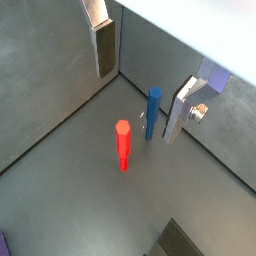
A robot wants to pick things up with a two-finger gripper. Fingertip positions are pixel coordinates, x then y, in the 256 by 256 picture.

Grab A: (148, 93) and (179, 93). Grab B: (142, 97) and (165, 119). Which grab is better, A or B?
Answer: B

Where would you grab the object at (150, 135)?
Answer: [[141, 105], [164, 110]]

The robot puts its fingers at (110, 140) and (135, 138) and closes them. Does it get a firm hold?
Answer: Yes

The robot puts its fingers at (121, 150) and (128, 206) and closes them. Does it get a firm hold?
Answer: No

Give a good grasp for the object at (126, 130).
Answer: [[110, 142], [136, 141]]

